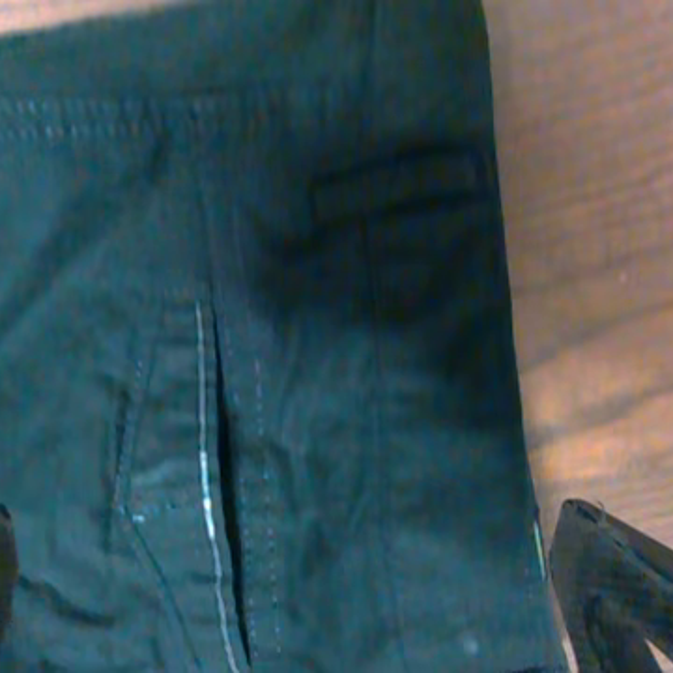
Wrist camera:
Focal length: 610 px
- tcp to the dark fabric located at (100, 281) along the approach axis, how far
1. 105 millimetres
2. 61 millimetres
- 1
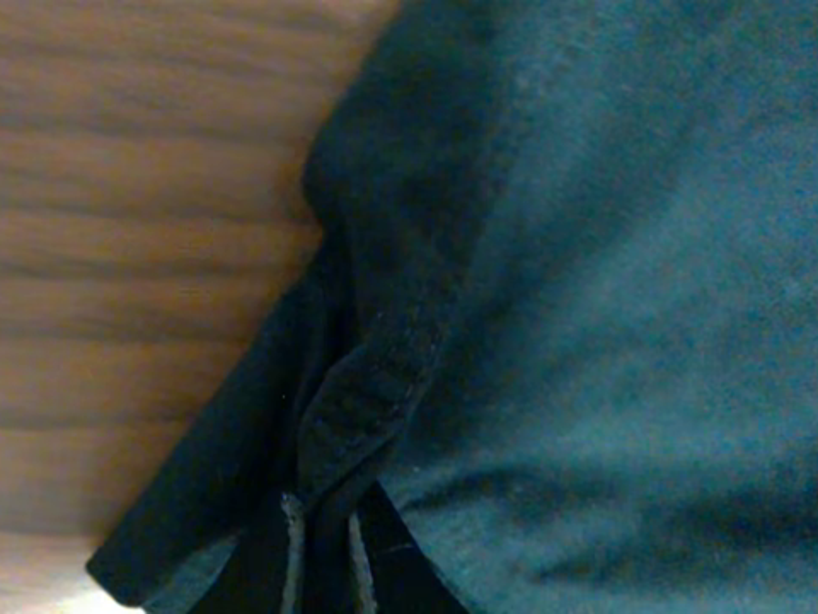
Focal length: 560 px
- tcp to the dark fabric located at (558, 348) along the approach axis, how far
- 25 millimetres.
